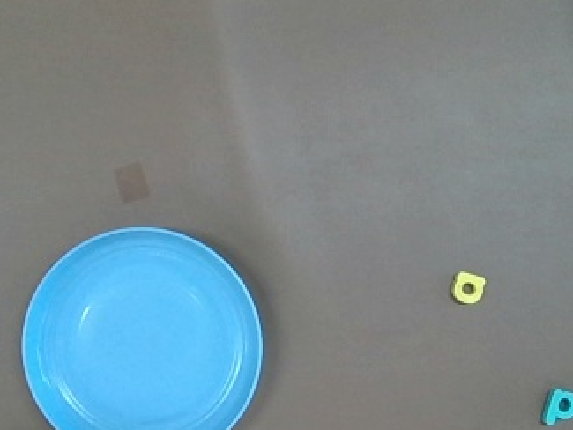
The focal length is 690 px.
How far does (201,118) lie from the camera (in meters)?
0.587

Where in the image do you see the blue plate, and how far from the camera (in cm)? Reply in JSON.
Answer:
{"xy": [141, 346], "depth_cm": 56.3}

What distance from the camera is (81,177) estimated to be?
0.574 meters

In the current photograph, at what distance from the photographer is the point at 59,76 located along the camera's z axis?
1.900ft

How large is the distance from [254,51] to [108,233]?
196mm

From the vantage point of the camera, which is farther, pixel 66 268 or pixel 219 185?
pixel 219 185

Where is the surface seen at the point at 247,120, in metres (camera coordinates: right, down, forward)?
(-0.034, -0.078, 0.591)

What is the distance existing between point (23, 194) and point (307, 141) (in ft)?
0.801

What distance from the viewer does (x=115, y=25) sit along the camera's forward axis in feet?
1.925

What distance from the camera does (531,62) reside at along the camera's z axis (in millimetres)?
616

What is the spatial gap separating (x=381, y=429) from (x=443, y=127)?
0.861ft

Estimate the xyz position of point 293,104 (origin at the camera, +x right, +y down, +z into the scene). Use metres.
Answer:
(0.005, -0.091, 0.595)

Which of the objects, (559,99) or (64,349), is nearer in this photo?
(64,349)

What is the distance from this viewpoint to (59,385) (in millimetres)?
546

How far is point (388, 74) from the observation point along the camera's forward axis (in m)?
0.605

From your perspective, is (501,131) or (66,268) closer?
(66,268)

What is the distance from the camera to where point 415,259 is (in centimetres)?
59.4

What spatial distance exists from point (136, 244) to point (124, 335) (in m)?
0.078
